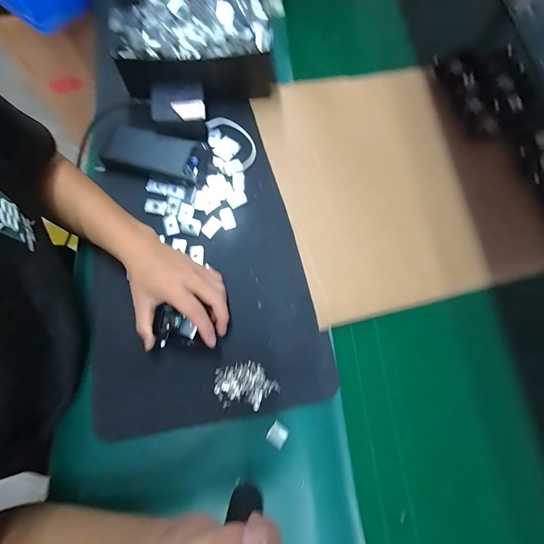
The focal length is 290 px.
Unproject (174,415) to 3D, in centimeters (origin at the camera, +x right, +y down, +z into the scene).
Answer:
(-11.9, 17.4, 35.5)

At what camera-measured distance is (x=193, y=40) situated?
0.426m

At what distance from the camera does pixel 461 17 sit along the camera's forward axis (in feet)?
3.207

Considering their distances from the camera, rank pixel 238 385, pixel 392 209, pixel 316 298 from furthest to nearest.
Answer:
pixel 392 209, pixel 316 298, pixel 238 385

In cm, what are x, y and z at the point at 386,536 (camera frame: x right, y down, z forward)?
(13.0, 30.1, 33.4)

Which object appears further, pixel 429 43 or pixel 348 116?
pixel 429 43

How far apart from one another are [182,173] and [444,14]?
1.189 metres

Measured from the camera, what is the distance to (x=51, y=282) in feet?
0.996

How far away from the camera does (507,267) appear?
44.3 cm

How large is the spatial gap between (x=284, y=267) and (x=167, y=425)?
0.247m

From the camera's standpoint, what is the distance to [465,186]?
0.456 metres

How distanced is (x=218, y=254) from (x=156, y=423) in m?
0.227

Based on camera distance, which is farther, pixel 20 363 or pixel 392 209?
pixel 392 209

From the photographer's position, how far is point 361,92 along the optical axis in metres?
0.531

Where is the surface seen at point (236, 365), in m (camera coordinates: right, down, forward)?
(-0.045, 0.118, 0.368)

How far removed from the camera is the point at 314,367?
1.211ft

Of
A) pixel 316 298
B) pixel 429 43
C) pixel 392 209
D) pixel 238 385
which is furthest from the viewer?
pixel 429 43

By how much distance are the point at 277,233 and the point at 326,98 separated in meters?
0.284

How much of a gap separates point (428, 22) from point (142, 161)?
1.255 m

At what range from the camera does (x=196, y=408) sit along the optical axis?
35.9cm

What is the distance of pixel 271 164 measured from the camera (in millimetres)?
465

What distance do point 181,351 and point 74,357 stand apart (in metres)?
0.125

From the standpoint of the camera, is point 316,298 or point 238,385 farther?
point 316,298
